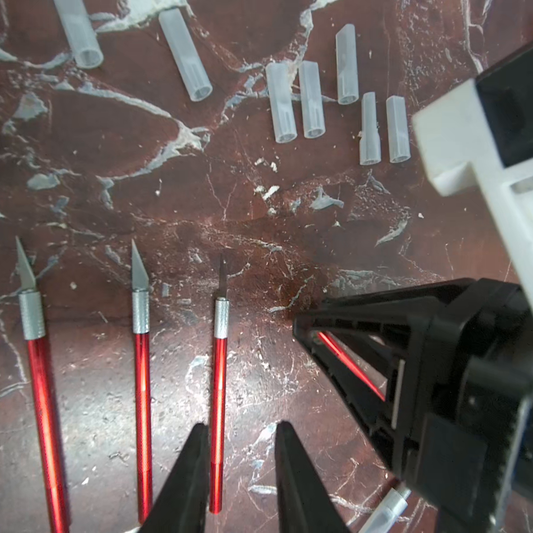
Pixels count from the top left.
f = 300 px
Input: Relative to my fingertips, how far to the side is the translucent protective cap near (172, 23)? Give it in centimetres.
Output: left: 3.5 centimetres
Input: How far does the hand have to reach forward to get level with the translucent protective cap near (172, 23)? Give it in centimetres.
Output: 12.7 centimetres
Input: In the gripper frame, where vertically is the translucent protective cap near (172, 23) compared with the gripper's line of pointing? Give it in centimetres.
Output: up: 12.3 centimetres
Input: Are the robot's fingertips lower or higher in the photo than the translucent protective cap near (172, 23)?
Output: lower
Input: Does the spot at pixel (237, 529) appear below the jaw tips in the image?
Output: yes
